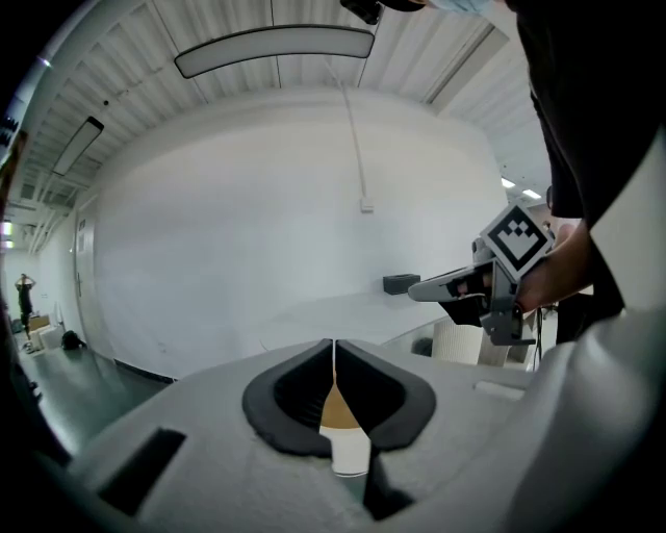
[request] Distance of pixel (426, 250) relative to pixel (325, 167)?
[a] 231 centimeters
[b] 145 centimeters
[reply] [b]
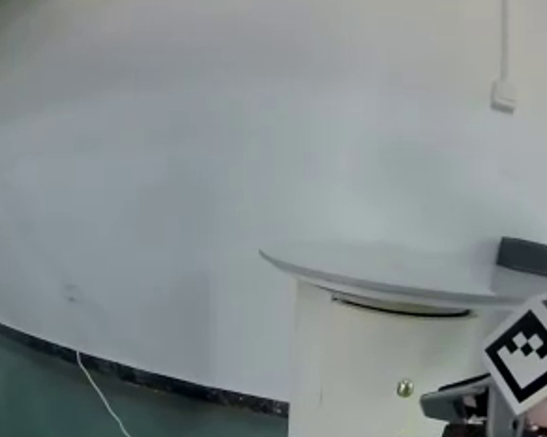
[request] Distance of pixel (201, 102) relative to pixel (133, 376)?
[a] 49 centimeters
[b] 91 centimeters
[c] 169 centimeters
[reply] [c]
